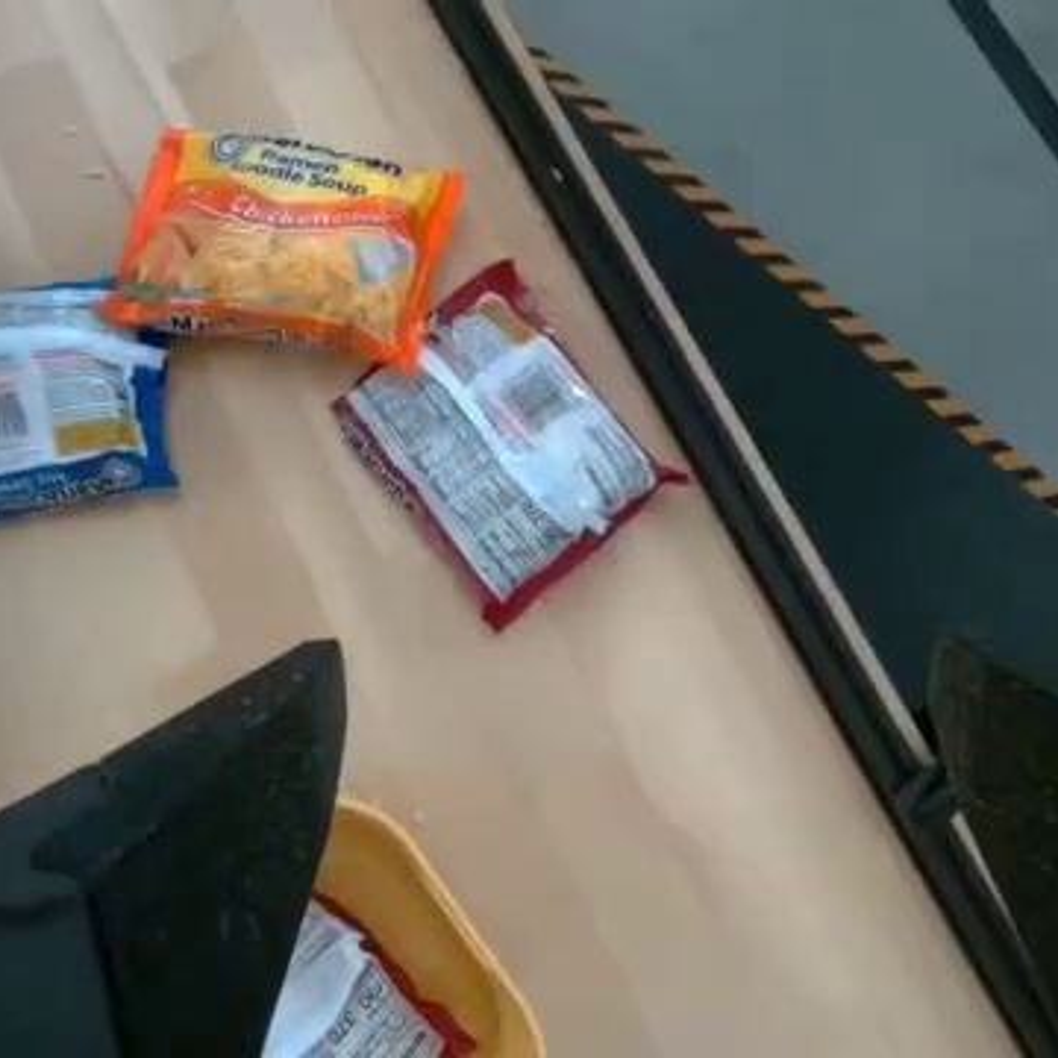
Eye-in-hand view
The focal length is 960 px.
Q: Considering only the image's vertical axis, to reach the orange packet @ (289, 233), which way does the yellow bin @ (380, 880) need to move?
A: up
Q: Toward the blue packet @ (7, 395) in the image: is the yellow bin @ (380, 880) moved up or down?
A: up
Q: Does the blue packet @ (7, 395) have to move left or right to be centred horizontally in the picture?
A: right
Q: Taking the orange packet @ (289, 233) as the fixed target, in which direction, right or left, must the blue packet @ (7, 395) travel within the frame?
A: right
Q: In the wrist camera image, does the blue packet @ (7, 395) need to be moved right or left to be at the yellow bin @ (380, 880)?
A: right
